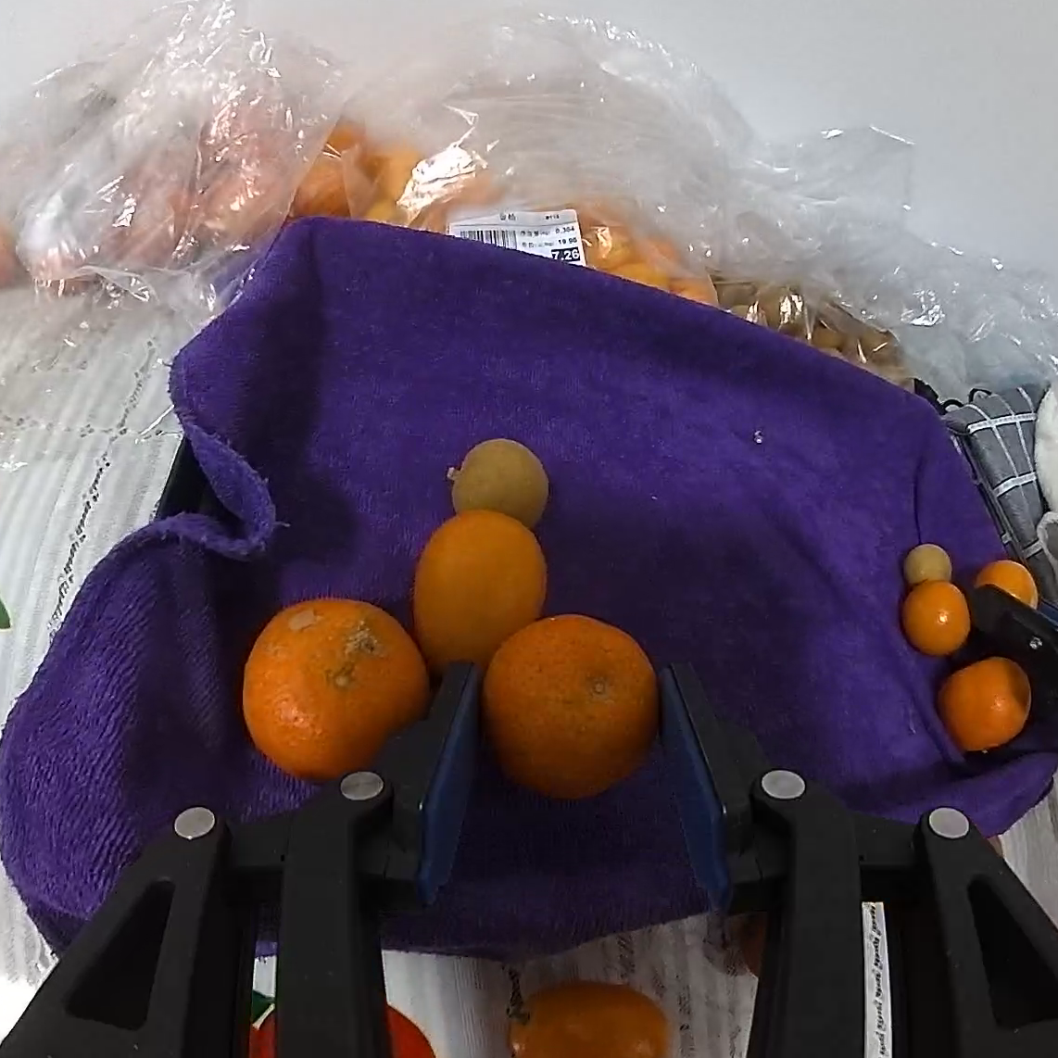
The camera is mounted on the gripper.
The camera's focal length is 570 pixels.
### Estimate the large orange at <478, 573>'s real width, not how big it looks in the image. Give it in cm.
3.0cm.

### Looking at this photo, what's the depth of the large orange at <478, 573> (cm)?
12.3cm.

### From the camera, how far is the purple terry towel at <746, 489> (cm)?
21.6cm.

